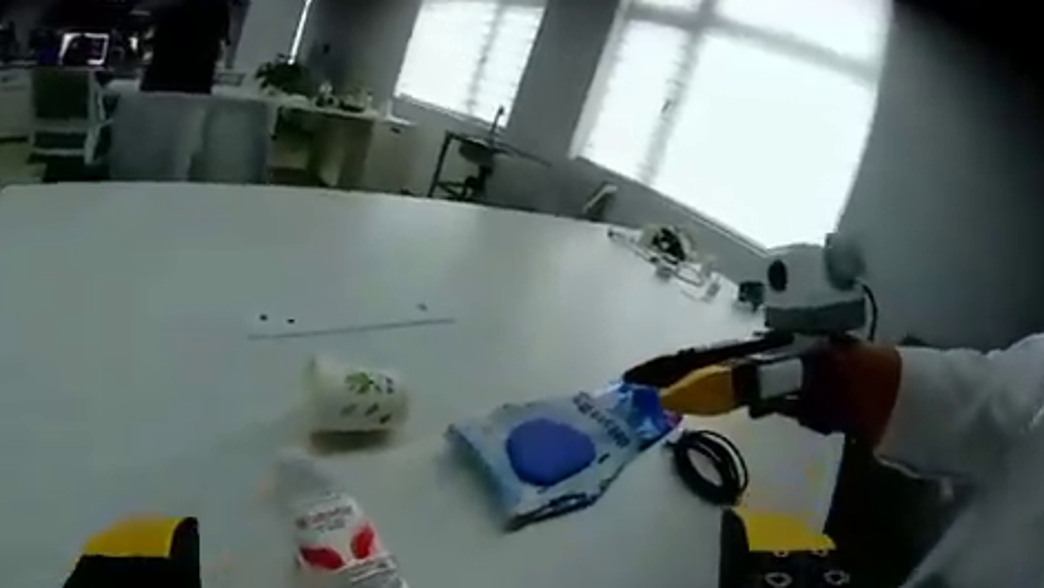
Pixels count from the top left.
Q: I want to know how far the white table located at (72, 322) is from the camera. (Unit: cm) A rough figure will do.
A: About 38 centimeters from the camera.
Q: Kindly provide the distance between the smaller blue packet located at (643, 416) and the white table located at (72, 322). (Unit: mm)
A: About 686 millimeters apart.
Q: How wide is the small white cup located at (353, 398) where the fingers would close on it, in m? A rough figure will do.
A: About 0.06 meters across.
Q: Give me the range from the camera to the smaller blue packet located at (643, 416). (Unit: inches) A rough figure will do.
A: Roughly 22 inches.
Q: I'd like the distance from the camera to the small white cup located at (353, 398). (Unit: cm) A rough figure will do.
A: 37 centimeters, roughly.
